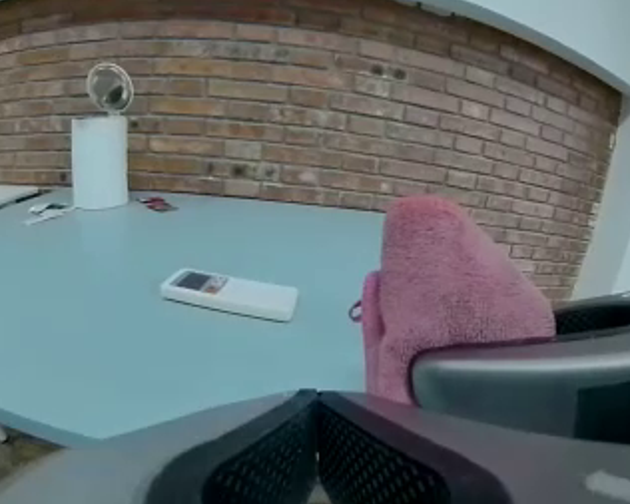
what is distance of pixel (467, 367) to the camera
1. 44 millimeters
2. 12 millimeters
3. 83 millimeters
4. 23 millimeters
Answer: 3.
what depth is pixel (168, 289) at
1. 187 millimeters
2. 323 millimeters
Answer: 2.
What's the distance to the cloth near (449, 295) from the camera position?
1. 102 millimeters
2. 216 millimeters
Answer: 1.
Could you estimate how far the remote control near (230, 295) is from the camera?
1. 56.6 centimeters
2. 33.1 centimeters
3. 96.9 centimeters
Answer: 2.
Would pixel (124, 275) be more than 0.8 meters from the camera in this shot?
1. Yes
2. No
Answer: 2.
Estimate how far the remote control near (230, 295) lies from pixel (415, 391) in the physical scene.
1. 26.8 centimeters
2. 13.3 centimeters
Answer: 1.
